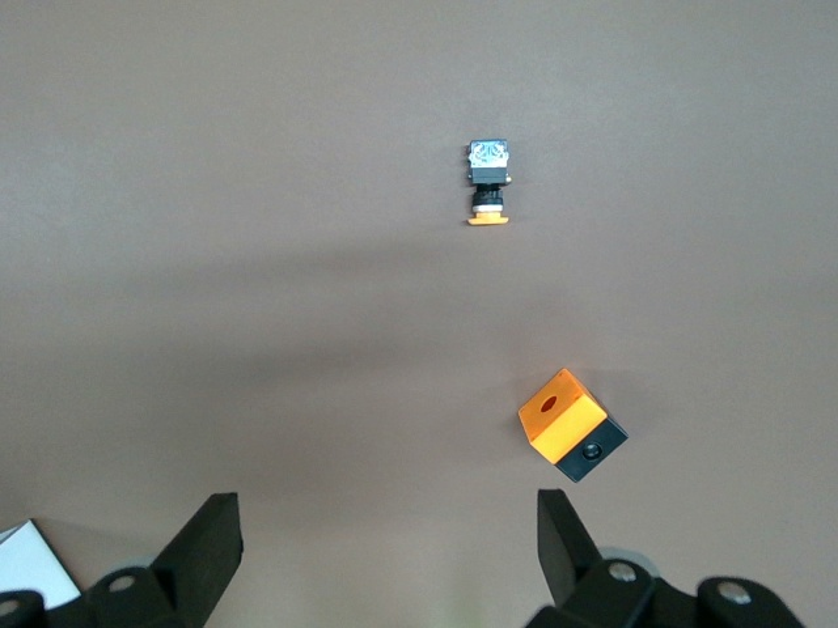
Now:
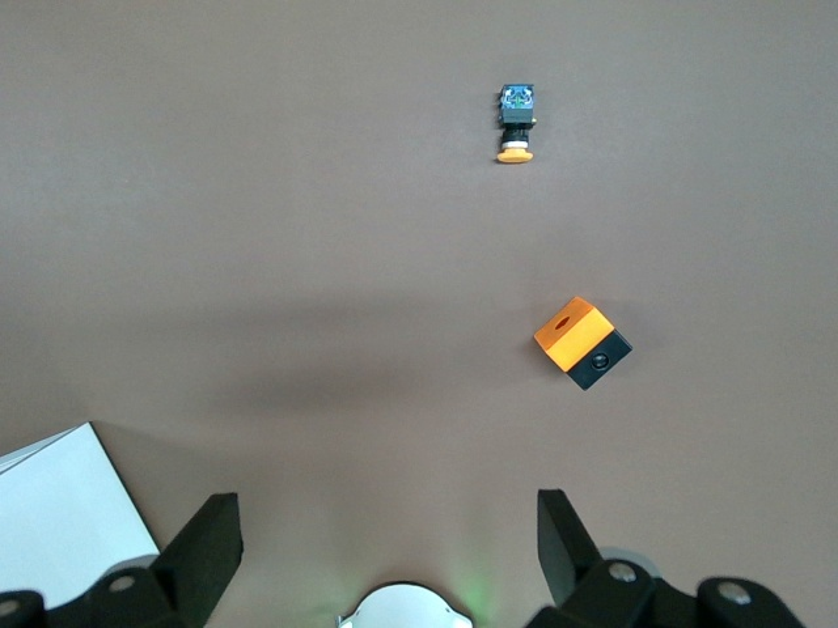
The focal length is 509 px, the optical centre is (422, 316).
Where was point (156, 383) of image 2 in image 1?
[103, 476]
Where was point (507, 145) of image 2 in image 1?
[479, 209]
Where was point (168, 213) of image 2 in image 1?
[100, 294]
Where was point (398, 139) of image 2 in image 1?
[355, 203]
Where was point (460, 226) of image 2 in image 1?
[430, 297]
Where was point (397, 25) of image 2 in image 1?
[346, 74]
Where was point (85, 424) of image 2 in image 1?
[27, 523]
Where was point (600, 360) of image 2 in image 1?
[592, 450]
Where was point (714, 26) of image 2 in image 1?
[712, 63]
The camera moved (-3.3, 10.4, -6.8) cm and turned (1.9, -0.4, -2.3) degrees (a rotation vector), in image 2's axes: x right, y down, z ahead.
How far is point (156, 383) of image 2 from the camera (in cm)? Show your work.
Match in image 1: (103, 476)
Lens distortion: small
With the camera's turn undone = (103, 476) rotated by (-1.9, 0.4, 2.3) degrees = (98, 481)
Parallax in y = 481 - 383 = 98 px
Pixels from centre = 481 - 316 = 165 px
Depth = (focal length * move down - pixels from centre * move ahead) / parallax = (509 * 10.4 - 165 * (-6.8)) / 98 = (5293.6 - (-1122)) / 98 = 6415.6 / 98 = 65.5 cm
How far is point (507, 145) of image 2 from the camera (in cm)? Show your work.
Match in image 1: (479, 209)
Lens distortion: small
With the camera's turn undone = (479, 209) rotated by (-1.9, 0.4, 2.3) degrees = (486, 229)
Parallax in y = 229 - 145 = 84 px
Pixels from centre = 229 - 316 = -87 px
Depth = (focal length * move down - pixels from centre * move ahead) / parallax = (509 * 10.4 - (-87) * (-6.8)) / 84 = (5293.6 - 591.6) / 84 = 4702 / 84 = 56.0 cm
